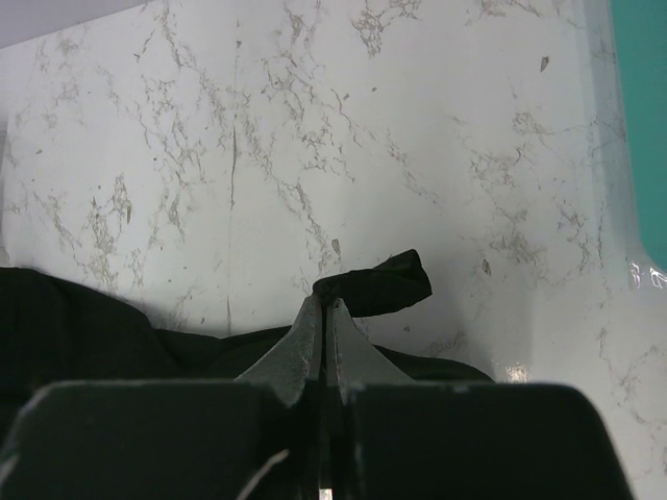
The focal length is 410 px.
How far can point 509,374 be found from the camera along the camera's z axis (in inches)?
12.11

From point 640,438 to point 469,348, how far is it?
12.3cm

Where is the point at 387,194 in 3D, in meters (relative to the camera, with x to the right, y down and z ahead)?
(0.049, -0.050, 0.360)

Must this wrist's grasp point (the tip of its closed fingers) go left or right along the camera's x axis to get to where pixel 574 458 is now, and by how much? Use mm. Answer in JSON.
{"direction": "right", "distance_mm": 20}

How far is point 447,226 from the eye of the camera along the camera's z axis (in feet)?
1.111

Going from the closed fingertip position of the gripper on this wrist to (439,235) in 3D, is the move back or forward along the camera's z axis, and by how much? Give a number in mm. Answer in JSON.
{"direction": "forward", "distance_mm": 191}

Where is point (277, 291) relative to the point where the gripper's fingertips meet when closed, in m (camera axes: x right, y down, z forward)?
(-0.048, 0.017, 0.232)

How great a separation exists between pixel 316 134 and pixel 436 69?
0.123 metres

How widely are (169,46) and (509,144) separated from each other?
1.295 feet

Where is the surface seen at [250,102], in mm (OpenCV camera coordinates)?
(-84, -155, 423)

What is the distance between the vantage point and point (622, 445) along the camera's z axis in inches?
10.95

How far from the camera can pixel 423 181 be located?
13.80 inches

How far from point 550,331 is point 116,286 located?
1.403ft

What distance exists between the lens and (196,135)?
44.0cm

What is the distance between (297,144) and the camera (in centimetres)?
39.7

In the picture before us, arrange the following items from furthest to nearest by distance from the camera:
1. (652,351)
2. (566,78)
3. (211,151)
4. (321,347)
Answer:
1. (211,151)
2. (566,78)
3. (652,351)
4. (321,347)

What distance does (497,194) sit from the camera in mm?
329

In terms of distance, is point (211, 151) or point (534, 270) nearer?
point (534, 270)

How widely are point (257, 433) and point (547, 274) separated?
323mm

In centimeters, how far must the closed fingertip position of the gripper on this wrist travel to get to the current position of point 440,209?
22.2

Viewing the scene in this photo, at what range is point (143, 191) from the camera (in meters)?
0.454

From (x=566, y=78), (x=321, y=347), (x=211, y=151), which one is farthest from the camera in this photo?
(x=211, y=151)

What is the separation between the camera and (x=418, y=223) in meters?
0.347

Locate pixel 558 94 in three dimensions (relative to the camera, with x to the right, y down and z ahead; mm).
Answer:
(182, -126, 324)

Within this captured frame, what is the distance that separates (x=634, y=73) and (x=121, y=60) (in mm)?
527

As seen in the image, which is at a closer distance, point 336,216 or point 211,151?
point 336,216

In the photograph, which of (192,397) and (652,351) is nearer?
(192,397)
